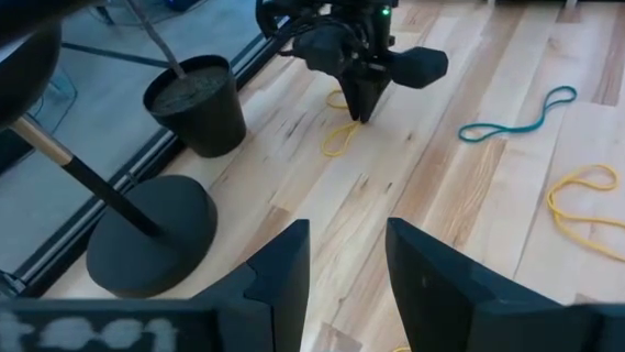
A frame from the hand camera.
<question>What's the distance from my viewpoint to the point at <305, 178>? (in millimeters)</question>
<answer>426 millimeters</answer>
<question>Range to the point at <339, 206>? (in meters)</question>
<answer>0.389 meters</answer>
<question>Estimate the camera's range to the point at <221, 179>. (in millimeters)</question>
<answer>464 millimeters</answer>
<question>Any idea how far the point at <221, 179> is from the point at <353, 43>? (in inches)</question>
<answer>9.3 inches</answer>
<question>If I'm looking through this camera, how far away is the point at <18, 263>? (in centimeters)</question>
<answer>163.7 centimeters</answer>
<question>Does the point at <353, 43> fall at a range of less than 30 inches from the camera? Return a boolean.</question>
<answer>True</answer>
